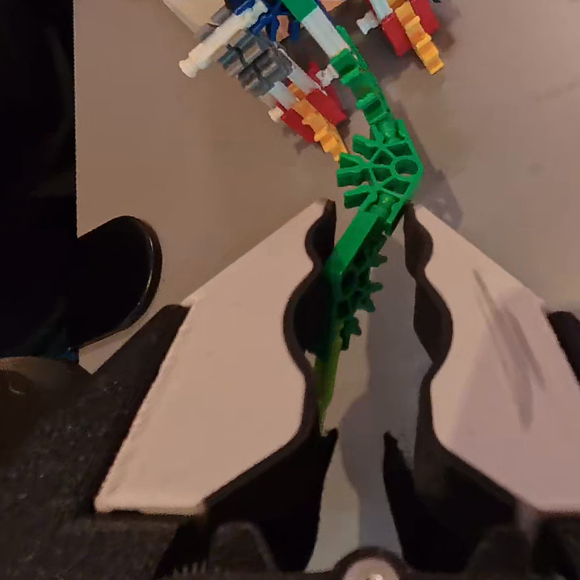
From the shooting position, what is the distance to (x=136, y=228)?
0.900 feet

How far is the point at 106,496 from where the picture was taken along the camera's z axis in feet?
0.23

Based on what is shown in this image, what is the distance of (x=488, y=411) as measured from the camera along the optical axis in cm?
7.2

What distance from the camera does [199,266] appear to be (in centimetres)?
25.0

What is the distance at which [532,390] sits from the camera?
0.07m

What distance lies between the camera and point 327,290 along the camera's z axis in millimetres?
123

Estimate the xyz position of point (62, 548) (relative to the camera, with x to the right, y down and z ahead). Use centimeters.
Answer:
(-2.5, 2.9, 6.5)

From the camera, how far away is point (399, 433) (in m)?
0.18

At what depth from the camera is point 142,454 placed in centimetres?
7.5

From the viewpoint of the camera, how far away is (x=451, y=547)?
159mm
